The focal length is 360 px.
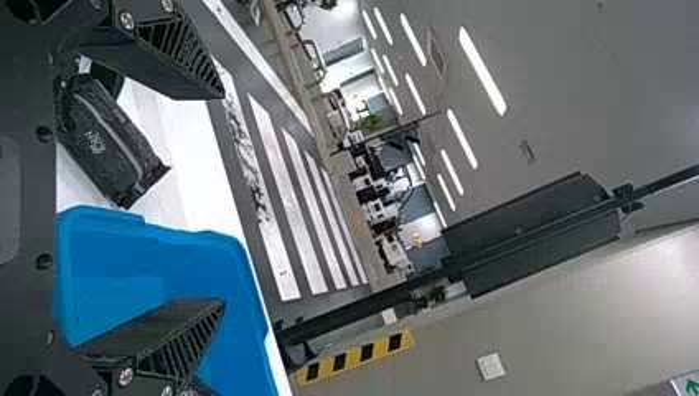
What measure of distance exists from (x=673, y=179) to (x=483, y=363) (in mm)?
1356

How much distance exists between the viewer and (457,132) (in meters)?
6.708

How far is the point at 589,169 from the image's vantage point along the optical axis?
10.263 ft

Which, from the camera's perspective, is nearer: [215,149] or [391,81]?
[215,149]

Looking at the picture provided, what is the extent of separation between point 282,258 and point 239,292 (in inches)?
100.63

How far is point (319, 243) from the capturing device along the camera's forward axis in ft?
13.610

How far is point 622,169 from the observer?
2703mm

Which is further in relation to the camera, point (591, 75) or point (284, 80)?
point (284, 80)

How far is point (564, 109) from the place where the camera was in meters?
3.150

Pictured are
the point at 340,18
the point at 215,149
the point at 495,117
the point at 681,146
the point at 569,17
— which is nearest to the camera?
the point at 215,149

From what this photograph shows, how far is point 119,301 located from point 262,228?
8.035ft

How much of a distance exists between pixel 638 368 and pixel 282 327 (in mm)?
2099

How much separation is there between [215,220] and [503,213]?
4.608 feet

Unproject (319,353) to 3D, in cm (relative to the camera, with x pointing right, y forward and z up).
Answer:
(-27.7, 273.9, -121.1)

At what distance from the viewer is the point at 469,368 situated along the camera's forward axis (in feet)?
6.913

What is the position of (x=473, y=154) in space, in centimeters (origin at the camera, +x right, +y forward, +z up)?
(215.5, 648.7, 76.1)

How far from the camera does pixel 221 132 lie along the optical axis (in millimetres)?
2628

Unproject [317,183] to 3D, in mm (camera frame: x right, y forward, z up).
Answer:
(-576, 5474, 187)

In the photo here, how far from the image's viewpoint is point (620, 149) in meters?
2.628

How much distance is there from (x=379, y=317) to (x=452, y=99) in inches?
159.70

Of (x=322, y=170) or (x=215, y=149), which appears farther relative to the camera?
(x=322, y=170)

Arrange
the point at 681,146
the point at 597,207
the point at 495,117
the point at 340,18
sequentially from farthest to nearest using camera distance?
the point at 340,18 > the point at 495,117 > the point at 681,146 > the point at 597,207

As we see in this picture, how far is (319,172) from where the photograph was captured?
599.3 centimetres
